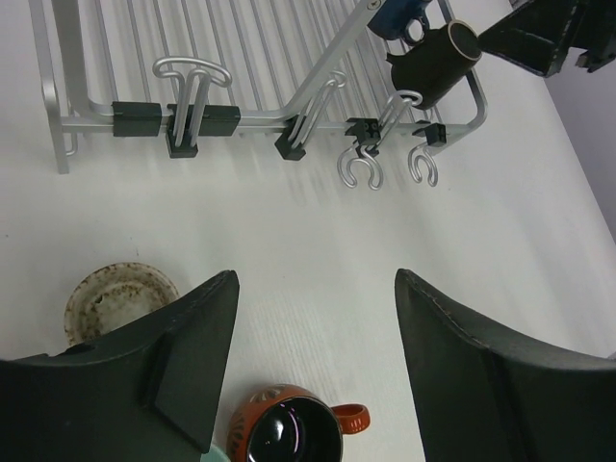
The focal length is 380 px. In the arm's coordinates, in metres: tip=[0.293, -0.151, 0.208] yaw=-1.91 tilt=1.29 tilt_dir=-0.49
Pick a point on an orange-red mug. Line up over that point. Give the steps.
Orange-red mug: at (283, 423)
Where the gripper would land: (212, 333)
Gap right in the image ≈ 0.059 m
Gap up in the image ≈ -0.068 m
Image right, in the arm's axes = (cos(yaw), sin(yaw)) = (cos(-1.91), sin(-1.91)) = (-0.333, -0.943)
Image up, in the arm's axes = (-sin(yaw), cos(yaw)) = (0.943, -0.333)
Move = gap right × image right + gap up × image up = 0.059 × (-0.333, -0.943) + (-0.068) × (0.943, -0.333) = (-0.084, -0.033) m
Target = tip + move = (0.293, -0.151) + (-0.084, -0.033) = (0.209, -0.184) m
Length of the move = √((-0.084)² + (-0.033)²) = 0.090 m
Lined up to begin with (within 0.02 m)? 0.090 ≥ 0.02, so no
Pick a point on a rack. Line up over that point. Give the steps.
Rack: at (185, 69)
Where the gripper would land: (212, 333)
Gap right in the image ≈ -0.059 m
Gap up in the image ≈ 0.138 m
Image right, in the arm's axes = (cos(yaw), sin(yaw)) = (cos(-1.91), sin(-1.91)) = (-0.333, -0.943)
Image up, in the arm's axes = (-sin(yaw), cos(yaw)) = (0.943, -0.333)
Move = gap right × image right + gap up × image up = -0.059 × (-0.333, -0.943) + 0.138 × (0.943, -0.333) = (0.150, 0.010) m
Target = tip + move = (0.293, -0.151) + (0.150, 0.010) = (0.443, -0.141) m
Length of the move = √(0.150² + 0.010²) = 0.150 m
Lined up to begin with (within 0.02 m)? 0.150 ≥ 0.02, so no
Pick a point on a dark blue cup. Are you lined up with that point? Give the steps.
Dark blue cup: at (390, 23)
Where the gripper would land: (212, 333)
Gap right in the image ≈ 0.149 m
Gap up in the image ≈ 0.345 m
Image right, in the arm's axes = (cos(yaw), sin(yaw)) = (cos(-1.91), sin(-1.91)) = (-0.333, -0.943)
Image up, in the arm's axes = (-sin(yaw), cos(yaw)) = (0.943, -0.333)
Move = gap right × image right + gap up × image up = 0.149 × (-0.333, -0.943) + 0.345 × (0.943, -0.333) = (0.276, -0.255) m
Target = tip + move = (0.293, -0.151) + (0.276, -0.255) = (0.569, -0.406) m
Length of the move = √(0.276² + (-0.255)²) = 0.376 m
Lined up (within 0.02 m)? 0.376 ≥ 0.02, so no
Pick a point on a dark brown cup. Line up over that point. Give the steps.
Dark brown cup: at (428, 71)
Where the gripper would land: (212, 333)
Gap right in the image ≈ 0.178 m
Gap up in the image ≈ 0.270 m
Image right, in the arm's axes = (cos(yaw), sin(yaw)) = (cos(-1.91), sin(-1.91)) = (-0.333, -0.943)
Image up, in the arm's axes = (-sin(yaw), cos(yaw)) = (0.943, -0.333)
Move = gap right × image right + gap up × image up = 0.178 × (-0.333, -0.943) + 0.270 × (0.943, -0.333) = (0.195, -0.258) m
Target = tip + move = (0.293, -0.151) + (0.195, -0.258) = (0.488, -0.409) m
Length of the move = √(0.195² + (-0.258)²) = 0.323 m
Lined up to begin with (within 0.02 m)? 0.323 ≥ 0.02, so no
